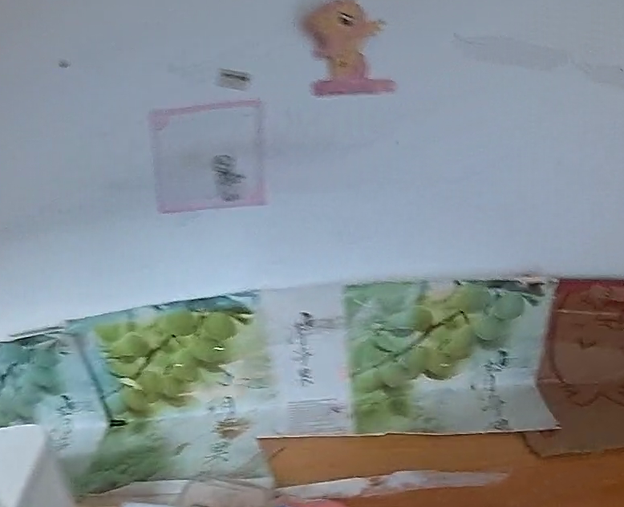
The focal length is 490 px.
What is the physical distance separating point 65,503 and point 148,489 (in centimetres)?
6.7

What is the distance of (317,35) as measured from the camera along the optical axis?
11.41 inches

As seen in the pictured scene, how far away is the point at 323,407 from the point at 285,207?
0.161m

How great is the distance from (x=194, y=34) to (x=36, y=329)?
9.74 inches

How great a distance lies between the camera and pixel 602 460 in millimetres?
288

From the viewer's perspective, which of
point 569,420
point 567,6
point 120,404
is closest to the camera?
point 567,6

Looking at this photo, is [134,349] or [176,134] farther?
[134,349]

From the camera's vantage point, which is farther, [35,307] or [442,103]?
[35,307]

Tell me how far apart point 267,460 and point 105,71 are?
0.293 m

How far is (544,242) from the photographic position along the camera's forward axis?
33.2 centimetres

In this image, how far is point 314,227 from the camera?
33.3 cm

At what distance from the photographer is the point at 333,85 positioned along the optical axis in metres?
0.301

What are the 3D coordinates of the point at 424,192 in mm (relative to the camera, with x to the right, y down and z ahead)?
(73, -42, 323)

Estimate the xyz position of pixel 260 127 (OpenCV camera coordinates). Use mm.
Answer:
(-33, -82, 311)

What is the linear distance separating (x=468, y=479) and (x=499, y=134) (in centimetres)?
23.2

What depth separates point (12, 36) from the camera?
0.921 feet

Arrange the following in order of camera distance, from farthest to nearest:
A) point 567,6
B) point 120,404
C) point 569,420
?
point 120,404 > point 569,420 > point 567,6

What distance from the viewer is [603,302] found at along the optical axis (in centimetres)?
34.7

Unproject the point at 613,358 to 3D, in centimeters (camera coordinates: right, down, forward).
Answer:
(26.1, 7.7, 36.6)

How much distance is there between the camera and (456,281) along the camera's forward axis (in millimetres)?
338

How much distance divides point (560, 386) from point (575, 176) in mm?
178

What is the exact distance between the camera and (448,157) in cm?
31.5

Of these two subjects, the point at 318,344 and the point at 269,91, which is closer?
the point at 269,91
